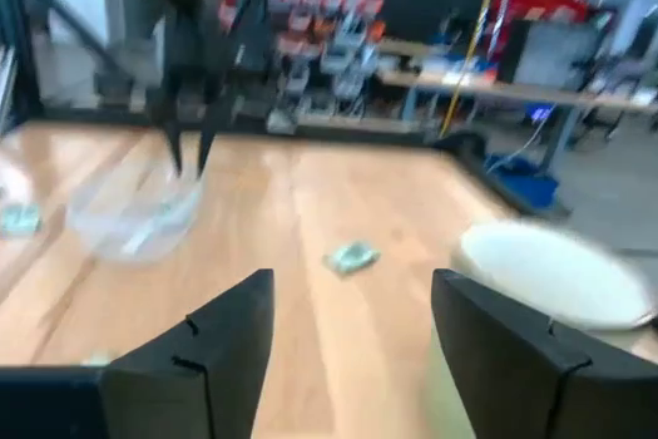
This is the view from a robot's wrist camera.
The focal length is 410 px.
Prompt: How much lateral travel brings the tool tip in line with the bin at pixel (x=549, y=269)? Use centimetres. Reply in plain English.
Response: Roughly 10.6 cm right.

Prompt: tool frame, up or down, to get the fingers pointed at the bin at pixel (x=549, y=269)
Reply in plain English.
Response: You'd move down.

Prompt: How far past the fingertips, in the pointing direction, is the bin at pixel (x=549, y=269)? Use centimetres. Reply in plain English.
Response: Roughly 8.1 cm.

